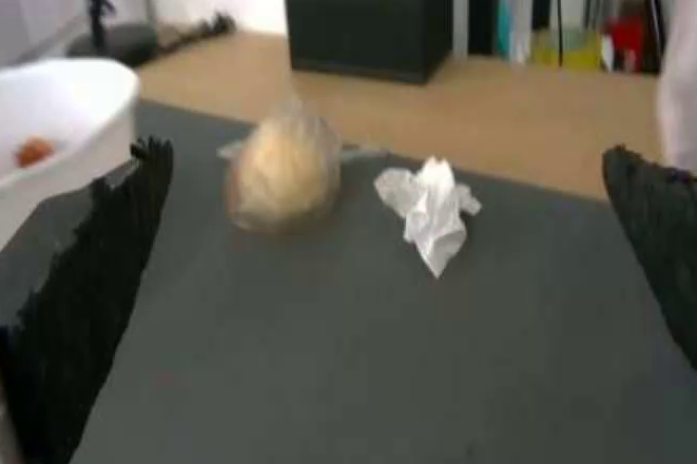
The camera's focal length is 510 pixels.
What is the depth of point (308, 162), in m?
0.42
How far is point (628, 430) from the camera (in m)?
0.26
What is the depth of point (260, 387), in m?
0.30
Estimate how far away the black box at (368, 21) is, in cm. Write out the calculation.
Actual span: about 22.7 cm
Edges: (287, 20), (453, 23)
Apparent span = sqrt((453 - 287)^2 + (23 - 20)^2) = 166 px
Distance = focal length * actual span / apparent span = 510 * 22.7 / 166 = 69.7 cm
